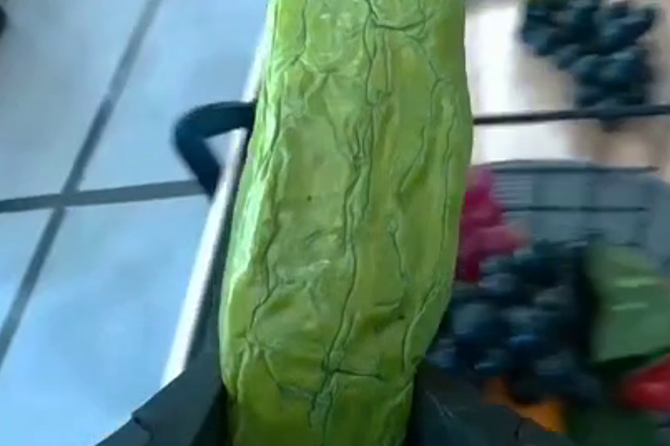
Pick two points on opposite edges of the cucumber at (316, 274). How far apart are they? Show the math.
Actual size ≈ 3.6 cm
Edges: (227, 261), (449, 295)
Size in the image = sqrt((449 - 227)^2 + (295 - 261)^2) = 225 px
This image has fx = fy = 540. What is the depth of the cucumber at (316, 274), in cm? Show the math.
Distance from the camera = focal length * actual size / size in the image = 540 * 3.6 / 225 = 8.6 cm
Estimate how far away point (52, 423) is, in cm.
155.8
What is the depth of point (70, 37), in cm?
278.9
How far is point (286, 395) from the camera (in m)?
0.083
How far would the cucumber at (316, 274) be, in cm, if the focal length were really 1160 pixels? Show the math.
Distance from the camera = focal length * actual size / size in the image = 1160 * 3.6 / 225 = 18.6 cm
